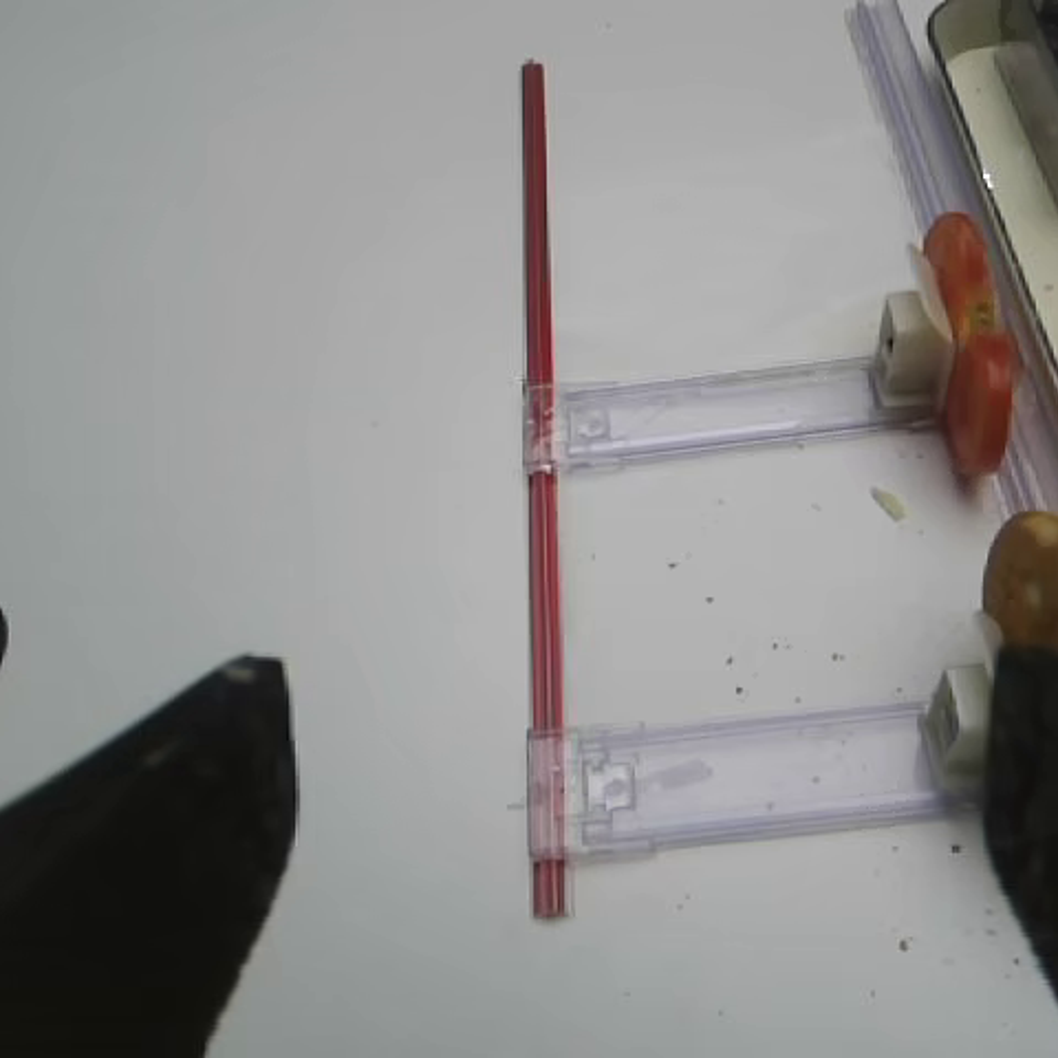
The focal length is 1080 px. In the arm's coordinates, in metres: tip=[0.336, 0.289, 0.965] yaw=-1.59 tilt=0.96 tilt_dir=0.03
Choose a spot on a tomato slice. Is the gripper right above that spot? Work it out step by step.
Tomato slice: at (979, 384)
Going straight down, the gripper lands at: (686, 1003)
Gap right in the image ~ 0.098 m
Gap up in the image ~ 0.164 m
Image right, in the arm's axes = (cos(yaw), sin(yaw)) = (cos(-1.59), sin(-1.59)) = (-0.019, -1.000)
Image up, in the arm's axes = (-sin(yaw), cos(yaw)) = (1.000, -0.019)
Move = gap right * image right + gap up * image up = 0.098 * (-0.019, -1.000) + 0.164 * (1.000, -0.019) = (0.162, -0.101) m
Goal = tip + move = (0.336, 0.289) + (0.162, -0.101) = (0.498, 0.188) m
Length of the move = sqrt(0.162**2 + (-0.101)**2) = 0.191 m
Lined up (within 0.02 m)? 0.191 >= 0.02, so no
